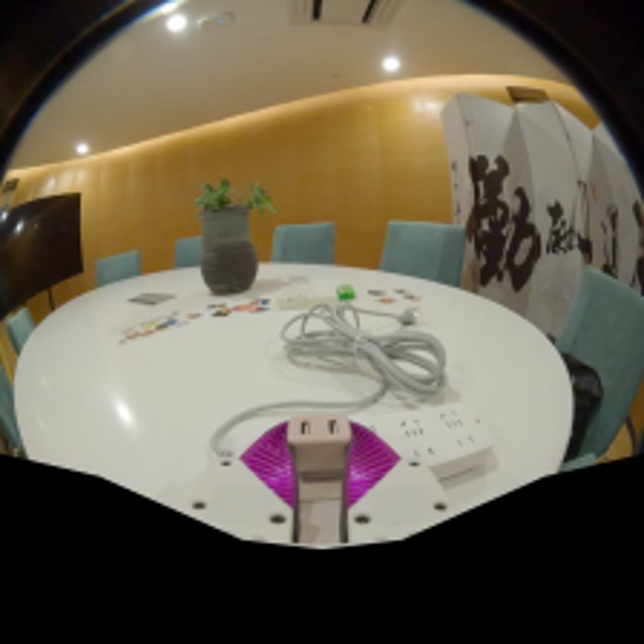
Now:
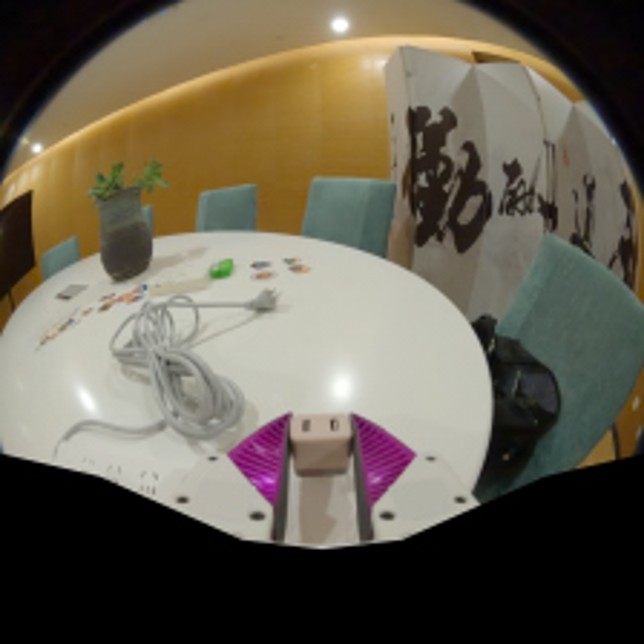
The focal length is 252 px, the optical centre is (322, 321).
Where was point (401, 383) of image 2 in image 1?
[521, 366]
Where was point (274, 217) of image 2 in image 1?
[337, 257]
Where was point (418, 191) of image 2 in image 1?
[482, 235]
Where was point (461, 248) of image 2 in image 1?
[517, 286]
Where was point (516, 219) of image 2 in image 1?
[560, 257]
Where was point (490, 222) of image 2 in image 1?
[539, 262]
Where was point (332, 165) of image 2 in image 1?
[393, 208]
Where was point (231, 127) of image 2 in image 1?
[294, 165]
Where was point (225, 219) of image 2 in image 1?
[303, 255]
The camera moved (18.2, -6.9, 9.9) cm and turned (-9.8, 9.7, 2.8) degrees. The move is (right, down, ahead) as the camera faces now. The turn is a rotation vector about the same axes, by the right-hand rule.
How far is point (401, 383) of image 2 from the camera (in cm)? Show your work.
Match in image 1: (521, 366)
Lens distortion: too large to triangulate
Estimated depth ≈ 26.7 cm
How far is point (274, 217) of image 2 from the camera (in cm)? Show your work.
Match in image 1: (337, 257)
Lens distortion: too large to triangulate
Estimated depth ≈ 256.3 cm
